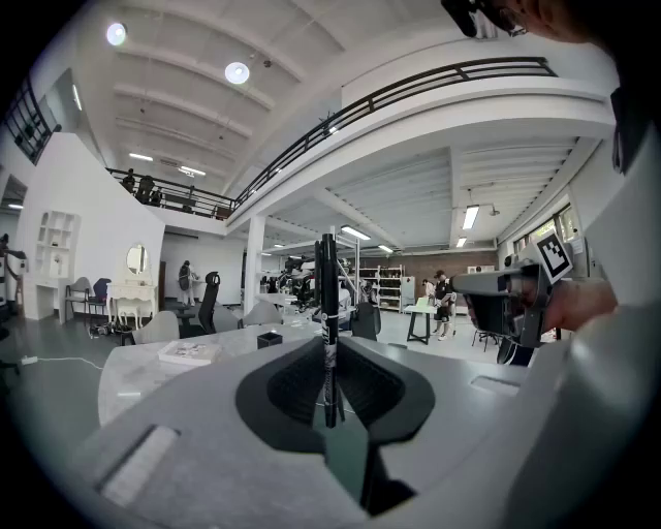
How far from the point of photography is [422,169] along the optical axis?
72.85 inches

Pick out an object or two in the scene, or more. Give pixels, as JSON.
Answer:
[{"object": "black marker", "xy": [327, 289]}]

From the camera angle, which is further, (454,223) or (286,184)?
(454,223)

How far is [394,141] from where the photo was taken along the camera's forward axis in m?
1.244

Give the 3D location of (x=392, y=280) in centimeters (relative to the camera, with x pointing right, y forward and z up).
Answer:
(245.2, 583.4, -71.6)

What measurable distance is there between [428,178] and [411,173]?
31.0cm

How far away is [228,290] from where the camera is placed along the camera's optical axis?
5.676 metres

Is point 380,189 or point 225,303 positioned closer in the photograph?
point 380,189

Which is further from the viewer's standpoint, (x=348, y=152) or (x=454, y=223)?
(x=454, y=223)

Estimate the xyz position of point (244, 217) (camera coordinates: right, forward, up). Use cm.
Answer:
(-220.6, 362.2, 115.1)

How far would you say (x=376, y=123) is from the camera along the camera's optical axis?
4.120 feet

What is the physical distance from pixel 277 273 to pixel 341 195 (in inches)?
72.54

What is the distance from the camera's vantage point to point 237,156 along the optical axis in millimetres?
5545

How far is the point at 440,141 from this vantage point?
107.5cm

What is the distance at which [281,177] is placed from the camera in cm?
231.9

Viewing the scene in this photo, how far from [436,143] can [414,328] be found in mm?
4434

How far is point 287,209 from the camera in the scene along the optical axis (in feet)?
11.440

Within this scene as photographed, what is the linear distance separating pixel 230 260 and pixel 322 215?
4497 mm
